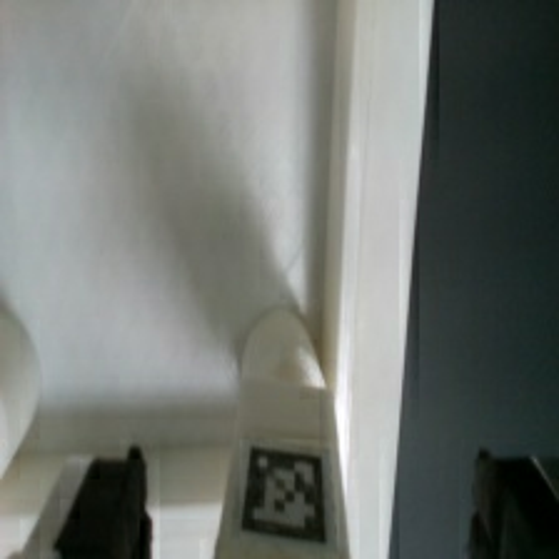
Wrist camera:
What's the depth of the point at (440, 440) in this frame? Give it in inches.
7.8
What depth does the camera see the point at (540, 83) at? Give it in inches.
6.9
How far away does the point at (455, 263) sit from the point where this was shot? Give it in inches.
7.2
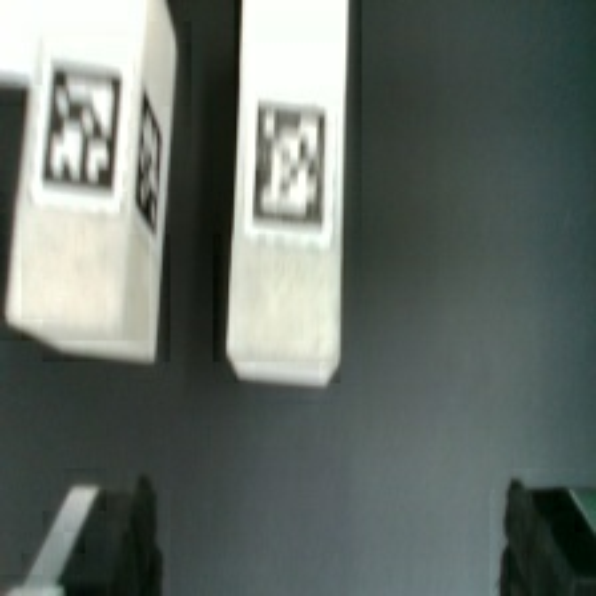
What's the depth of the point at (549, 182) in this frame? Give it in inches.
6.0
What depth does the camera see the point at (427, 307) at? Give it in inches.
5.7
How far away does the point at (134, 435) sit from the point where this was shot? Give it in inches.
5.4
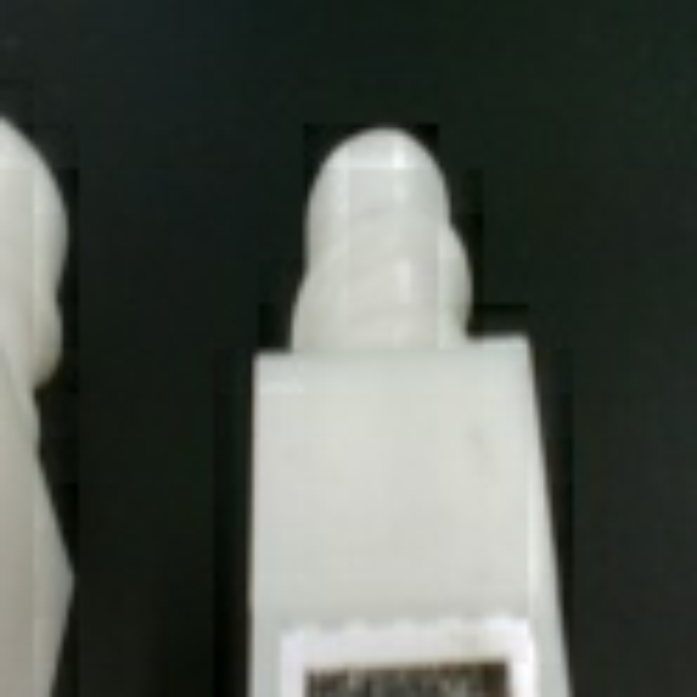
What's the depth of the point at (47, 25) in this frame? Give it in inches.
6.3
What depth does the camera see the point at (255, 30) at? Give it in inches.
6.3
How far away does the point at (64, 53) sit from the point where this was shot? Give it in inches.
6.2
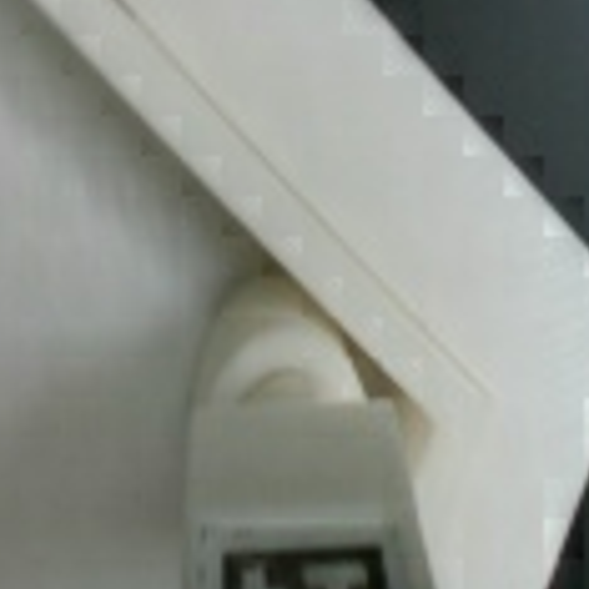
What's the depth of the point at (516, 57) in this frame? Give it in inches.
6.2
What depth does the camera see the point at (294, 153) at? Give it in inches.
4.9
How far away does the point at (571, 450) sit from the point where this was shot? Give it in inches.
5.4
